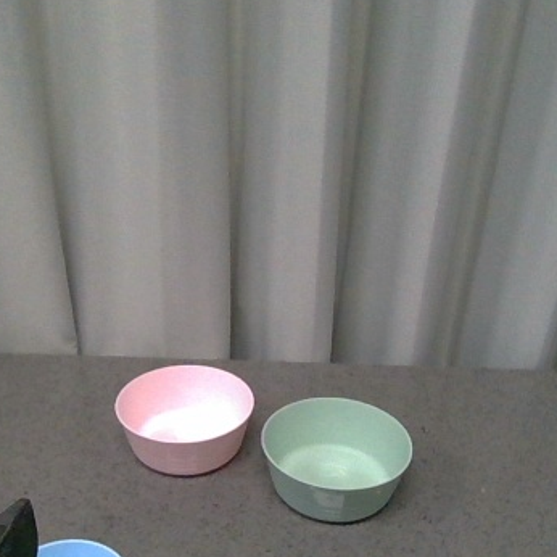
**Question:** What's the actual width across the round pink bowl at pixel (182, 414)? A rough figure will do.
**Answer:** around 4 in

